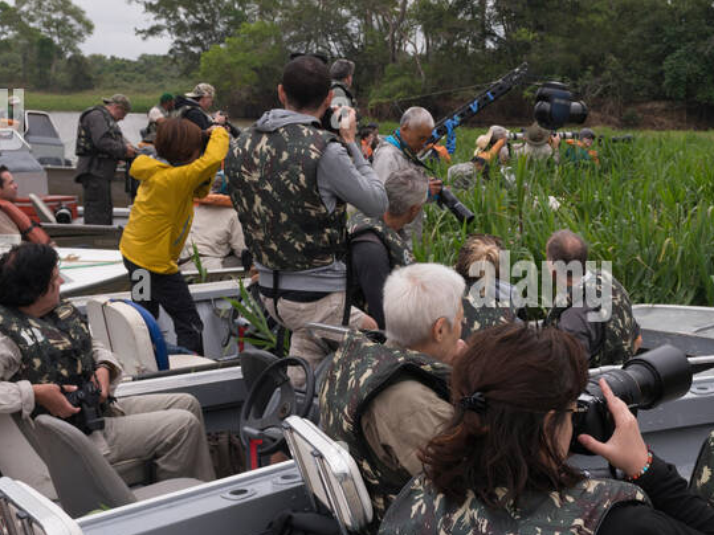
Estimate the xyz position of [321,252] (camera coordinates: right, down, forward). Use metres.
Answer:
(-0.13, -0.06, 4.23)

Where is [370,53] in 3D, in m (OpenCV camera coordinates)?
(0.61, -7.68, 38.79)

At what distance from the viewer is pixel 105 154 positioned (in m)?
10.6

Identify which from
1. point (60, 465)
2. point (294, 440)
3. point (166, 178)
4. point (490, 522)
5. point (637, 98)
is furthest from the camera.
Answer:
point (637, 98)

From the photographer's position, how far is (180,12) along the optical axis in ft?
157

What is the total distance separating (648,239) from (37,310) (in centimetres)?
339

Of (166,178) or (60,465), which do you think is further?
(166,178)

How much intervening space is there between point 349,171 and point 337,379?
1671mm

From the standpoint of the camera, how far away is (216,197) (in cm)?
650

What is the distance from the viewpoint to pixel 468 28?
36.5 meters

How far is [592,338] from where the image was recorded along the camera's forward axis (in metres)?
3.73

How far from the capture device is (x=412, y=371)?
2.31m

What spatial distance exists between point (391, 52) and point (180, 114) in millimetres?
33737

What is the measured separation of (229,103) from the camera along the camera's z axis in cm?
3783

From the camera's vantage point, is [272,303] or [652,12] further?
[652,12]

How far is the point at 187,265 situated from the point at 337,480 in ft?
16.4

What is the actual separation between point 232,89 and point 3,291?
3502 cm

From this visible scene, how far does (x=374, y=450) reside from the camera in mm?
2337

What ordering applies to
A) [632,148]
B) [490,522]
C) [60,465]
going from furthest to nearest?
[632,148]
[60,465]
[490,522]

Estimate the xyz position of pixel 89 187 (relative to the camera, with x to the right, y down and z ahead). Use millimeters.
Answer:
(-2593, -770, 11077)

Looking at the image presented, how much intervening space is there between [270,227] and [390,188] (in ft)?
2.31

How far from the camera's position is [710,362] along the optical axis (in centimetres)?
394

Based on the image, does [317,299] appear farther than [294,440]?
Yes
